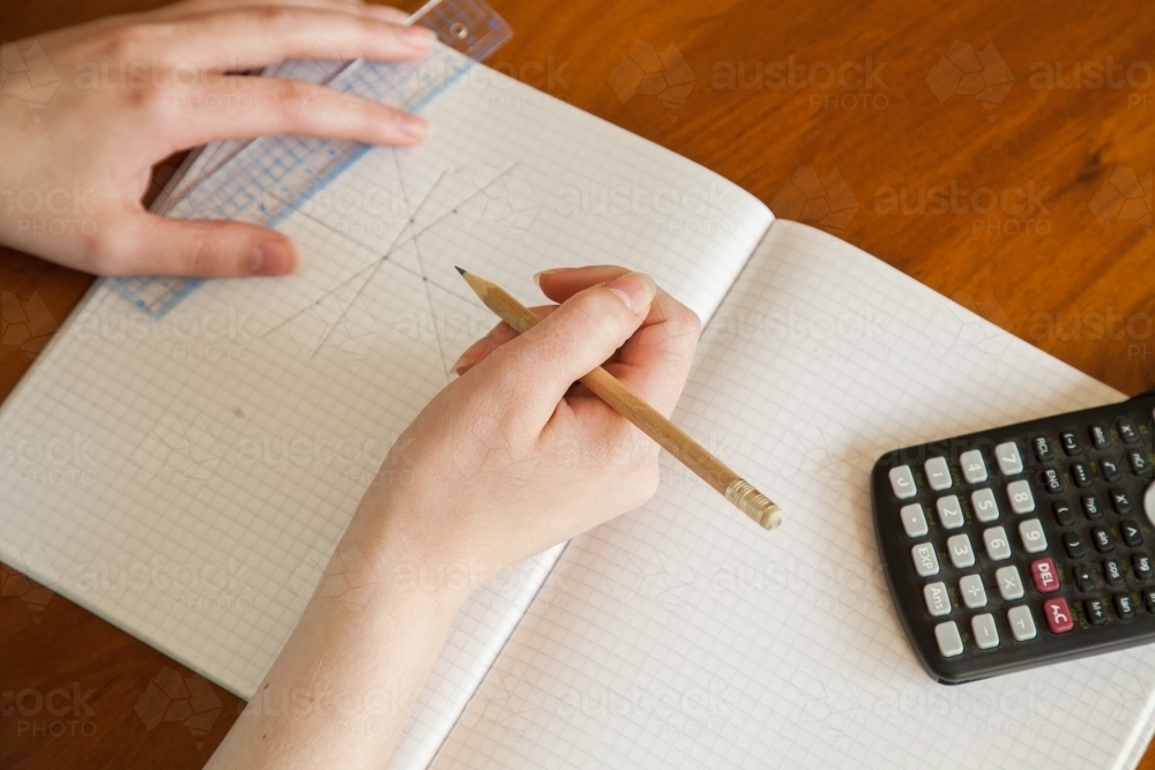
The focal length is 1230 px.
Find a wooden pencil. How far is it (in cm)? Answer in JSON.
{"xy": [642, 416], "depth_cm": 41.0}
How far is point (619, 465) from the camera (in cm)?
43.0
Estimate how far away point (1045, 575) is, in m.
0.438
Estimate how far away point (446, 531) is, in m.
0.416
